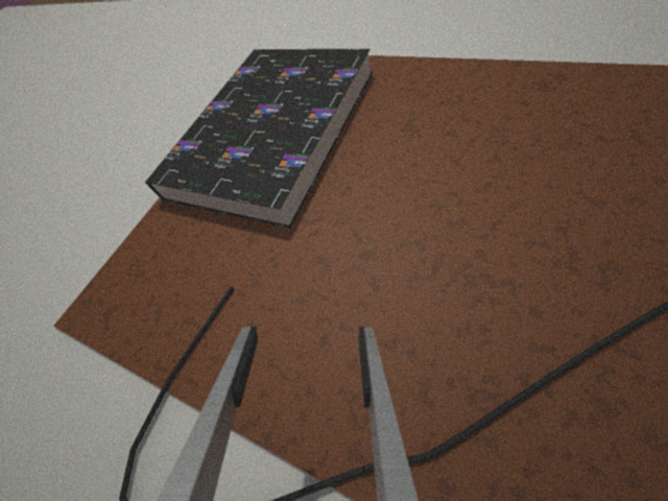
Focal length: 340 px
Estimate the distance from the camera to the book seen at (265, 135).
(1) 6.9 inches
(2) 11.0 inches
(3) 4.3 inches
2

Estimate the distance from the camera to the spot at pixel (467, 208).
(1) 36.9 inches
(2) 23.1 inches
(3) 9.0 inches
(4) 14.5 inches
3

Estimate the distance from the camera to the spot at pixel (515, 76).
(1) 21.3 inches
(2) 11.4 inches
2

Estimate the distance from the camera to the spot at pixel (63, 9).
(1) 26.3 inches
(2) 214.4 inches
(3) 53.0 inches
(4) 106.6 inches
1

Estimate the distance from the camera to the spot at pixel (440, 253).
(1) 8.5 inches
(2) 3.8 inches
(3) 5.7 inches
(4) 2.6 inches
1

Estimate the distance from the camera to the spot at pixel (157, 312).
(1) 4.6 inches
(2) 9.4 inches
2

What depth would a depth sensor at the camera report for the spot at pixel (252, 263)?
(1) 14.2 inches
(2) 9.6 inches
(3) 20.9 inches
2

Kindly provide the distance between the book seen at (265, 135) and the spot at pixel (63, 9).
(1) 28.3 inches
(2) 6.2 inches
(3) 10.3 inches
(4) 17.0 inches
1

